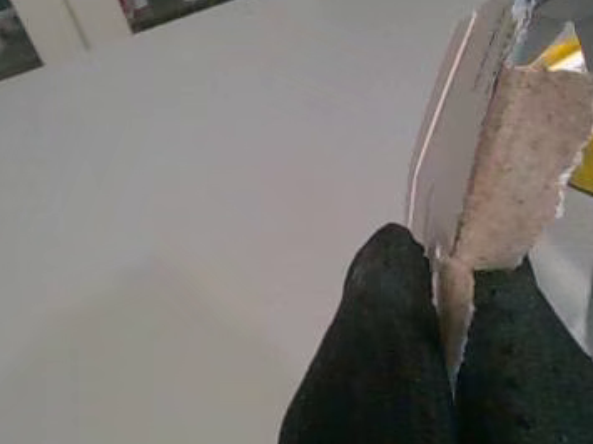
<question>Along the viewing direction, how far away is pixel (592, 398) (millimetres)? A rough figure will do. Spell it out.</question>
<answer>sixty-two millimetres</answer>
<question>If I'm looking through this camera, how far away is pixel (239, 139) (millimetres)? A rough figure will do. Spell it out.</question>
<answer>three hundred eighty-four millimetres</answer>
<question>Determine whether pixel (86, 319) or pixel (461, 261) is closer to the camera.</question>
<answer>pixel (461, 261)</answer>
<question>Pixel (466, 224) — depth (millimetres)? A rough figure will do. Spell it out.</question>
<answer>seventy-six millimetres</answer>
